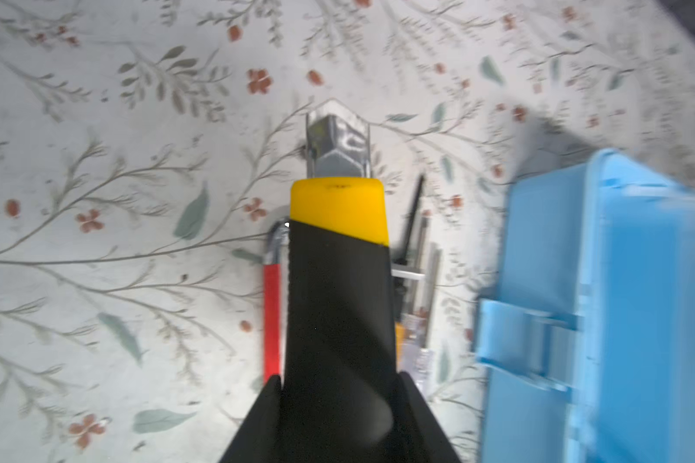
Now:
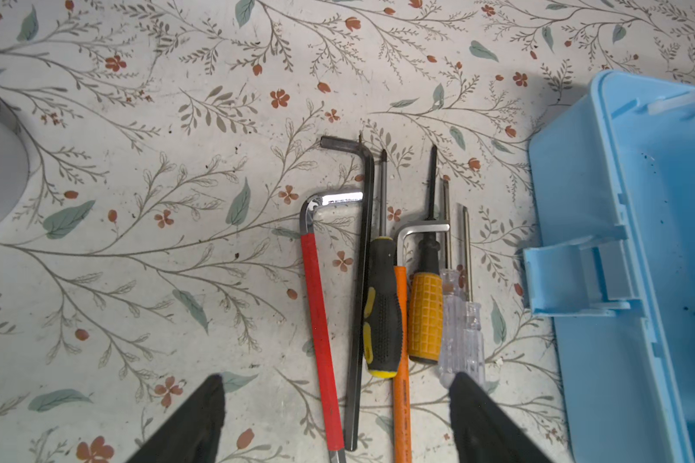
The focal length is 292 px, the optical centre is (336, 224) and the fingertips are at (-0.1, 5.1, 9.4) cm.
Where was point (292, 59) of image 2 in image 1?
[282, 29]
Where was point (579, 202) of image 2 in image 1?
[545, 273]
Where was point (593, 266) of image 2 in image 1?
[542, 340]
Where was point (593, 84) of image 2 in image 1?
[593, 160]
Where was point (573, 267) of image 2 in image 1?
[523, 333]
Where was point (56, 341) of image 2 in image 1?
out of view
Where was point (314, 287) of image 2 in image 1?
[273, 320]
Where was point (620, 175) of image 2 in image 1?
[592, 266]
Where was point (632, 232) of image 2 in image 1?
[587, 325]
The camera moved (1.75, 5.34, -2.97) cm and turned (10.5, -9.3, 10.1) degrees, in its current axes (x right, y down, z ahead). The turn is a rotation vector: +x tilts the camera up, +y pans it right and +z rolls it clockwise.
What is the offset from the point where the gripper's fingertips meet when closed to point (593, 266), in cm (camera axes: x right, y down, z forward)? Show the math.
Same point in image 1: (542, 340)
Lens distortion: small
Without the rotation = (542, 340) rotated by (-10.5, 9.3, -10.1) degrees = (677, 378)
Shift in y = 378 − 266 = 112 px
Pixels from centre = 378 − 224 = 154 px
Depth = (focal length × move down − pixels from centre × move ahead) ÷ shift = (292 × 5.34 − 154 × (-2.97)) ÷ 112 = (1559.28 − (-457.38)) ÷ 112 = 2016.66 ÷ 112 = 18.0 cm
Right of the camera ≈ 15.9 cm
Down from the camera ≈ 2.4 cm
From the fingertips = (right, down, depth) − fingertips = (15.9, 2.4, 18.0) − (-0.1, 5.1, 9.4) = (16.0, -2.7, 8.6) cm
Between the fingers? no
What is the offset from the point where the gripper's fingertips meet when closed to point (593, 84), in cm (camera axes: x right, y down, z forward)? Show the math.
Same point in image 1: (593, 160)
Lens distortion: small
Without the rotation = (593, 160) rotated by (-10.5, 9.3, -10.1) degrees = (664, 154)
Shift in x = 664 − 593 = 71 px
Pixels from centre = 664 − 336 = 328 px
Depth = (focal length × move right − pixels from centre × move ahead) ÷ shift = (292 × 1.75 − 328 × (-2.97)) ÷ 71 = (511 − (-974.16)) ÷ 71 = 1485.16 ÷ 71 = 20.9 cm
Right of the camera ≈ 18.4 cm
Down from the camera ≈ -9.3 cm
From the fingertips = (right, down, depth) − fingertips = (18.4, -9.3, 20.9) − (-0.1, 5.1, 9.4) = (18.5, -14.4, 11.5) cm
Between the fingers? no
